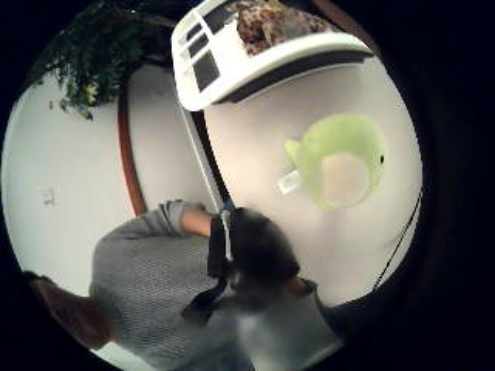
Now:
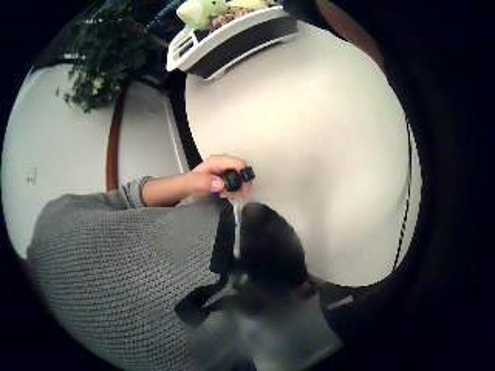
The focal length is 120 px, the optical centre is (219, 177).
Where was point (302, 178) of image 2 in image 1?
[316, 248]
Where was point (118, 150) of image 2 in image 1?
[131, 146]
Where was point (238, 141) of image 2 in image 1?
[272, 202]
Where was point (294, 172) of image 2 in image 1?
[312, 243]
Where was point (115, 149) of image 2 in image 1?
[128, 145]
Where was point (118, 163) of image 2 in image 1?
[134, 159]
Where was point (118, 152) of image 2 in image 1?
[132, 148]
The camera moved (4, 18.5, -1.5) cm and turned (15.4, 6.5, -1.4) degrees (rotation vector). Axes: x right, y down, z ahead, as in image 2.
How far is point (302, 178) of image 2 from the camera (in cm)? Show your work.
Same point in image 1: (316, 248)
Lens distortion: too large to triangulate
Depth by eye ~ 16.1 cm
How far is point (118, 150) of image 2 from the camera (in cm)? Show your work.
Same point in image 1: (131, 146)
Lens distortion: too large to triangulate
Depth by eye ~ 88.0 cm
